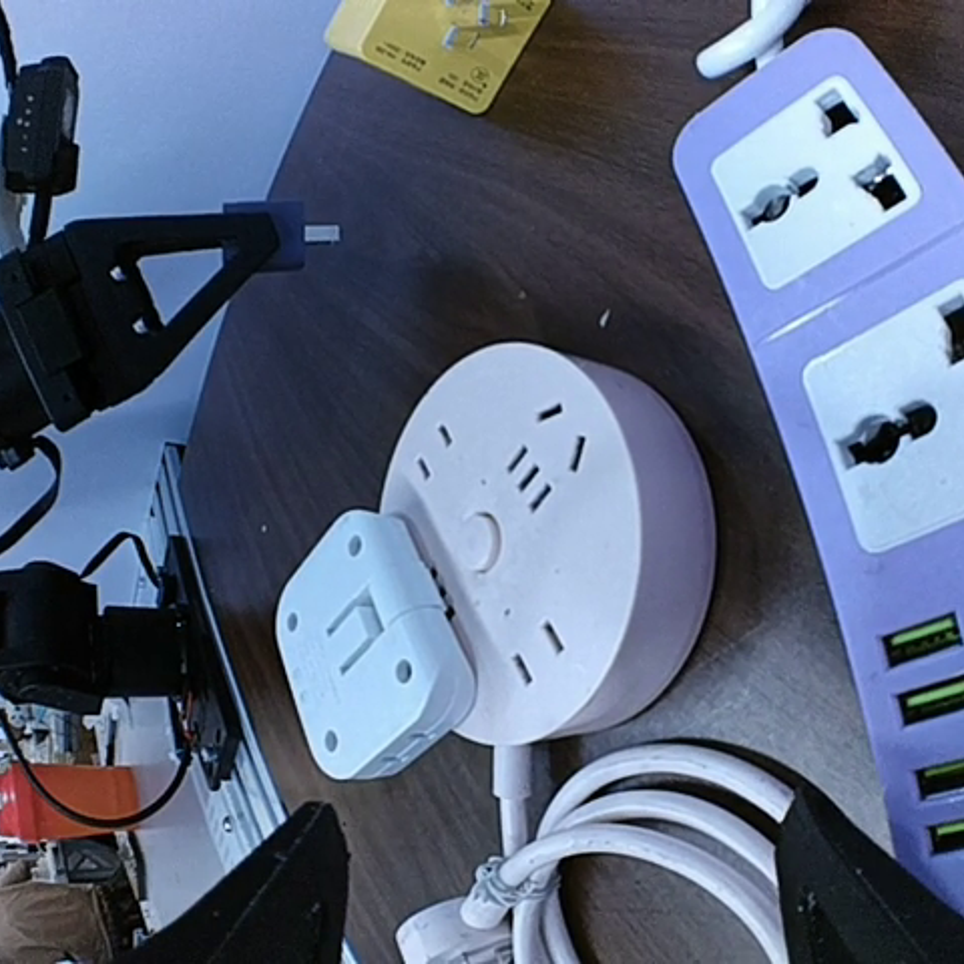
Operator: gap between jaw tips and the white adapter?
Robot: 8.6 cm
Operator: What distance separates the round pink socket from the camera?
Robot: 15.0 cm
Operator: whats the distance gripper tips -> the purple power strip
Robot: 7.4 cm
Operator: Looking at the image, how far left or right of the fingertips is the round pink socket?
Robot: 0.4 cm to the left
